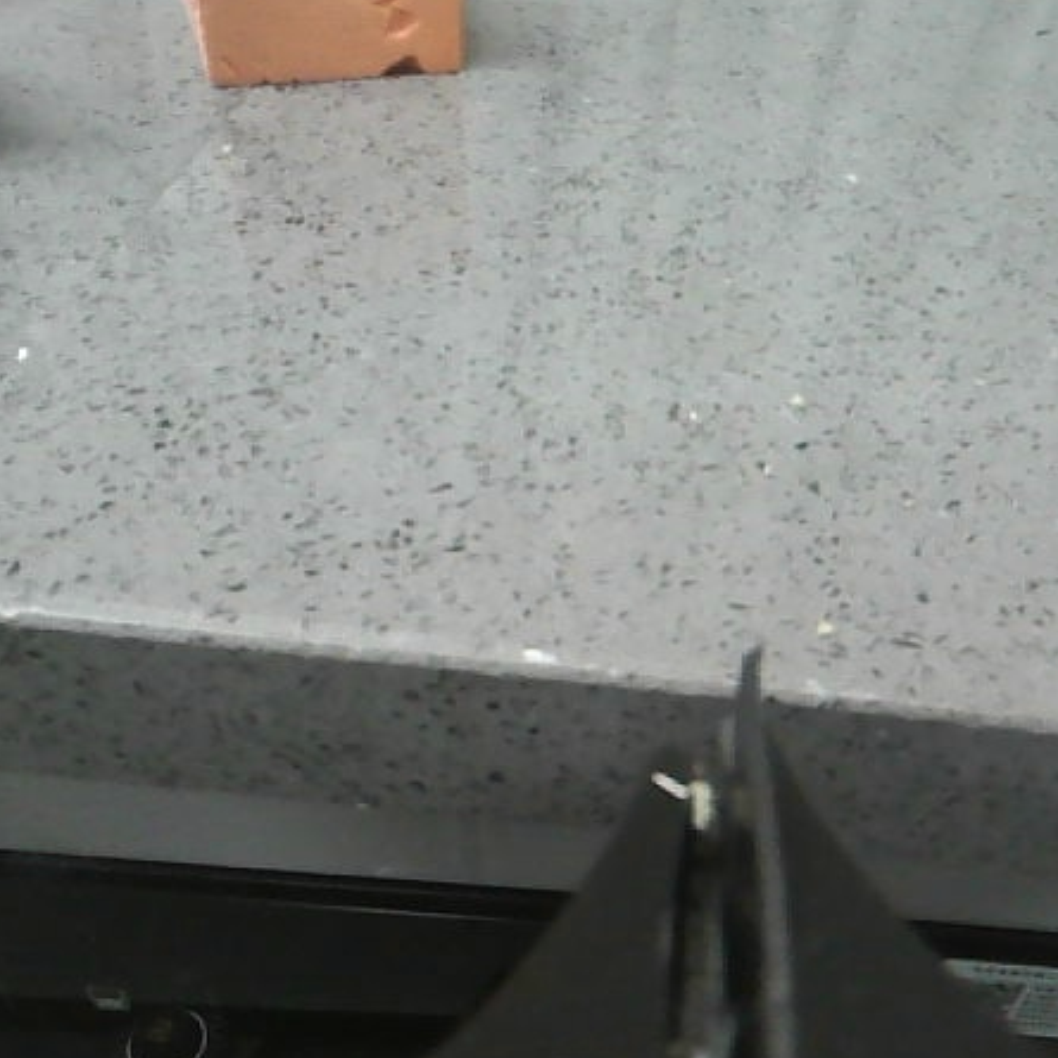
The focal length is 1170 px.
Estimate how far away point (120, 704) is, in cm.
16.9
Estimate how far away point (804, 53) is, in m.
0.346
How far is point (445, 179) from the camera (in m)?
0.266
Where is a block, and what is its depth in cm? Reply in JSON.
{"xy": [272, 24], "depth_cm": 28.3}
